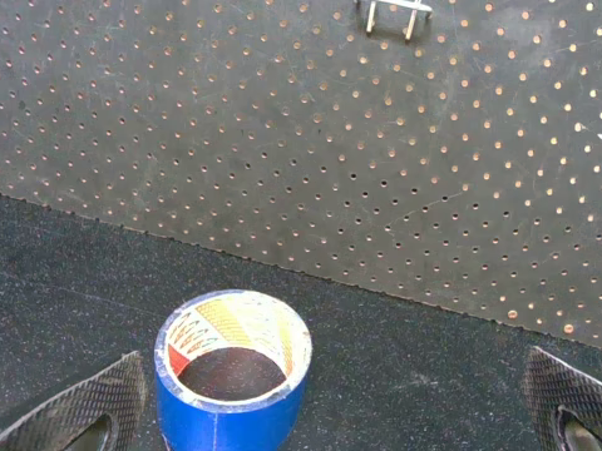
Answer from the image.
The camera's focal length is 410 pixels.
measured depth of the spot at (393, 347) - 31.8 centimetres
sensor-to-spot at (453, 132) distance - 30.2 centimetres
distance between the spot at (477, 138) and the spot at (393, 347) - 17.4 centimetres
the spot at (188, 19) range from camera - 31.9 centimetres
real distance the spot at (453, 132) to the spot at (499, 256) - 11.3 centimetres
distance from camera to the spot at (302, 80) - 31.6 centimetres
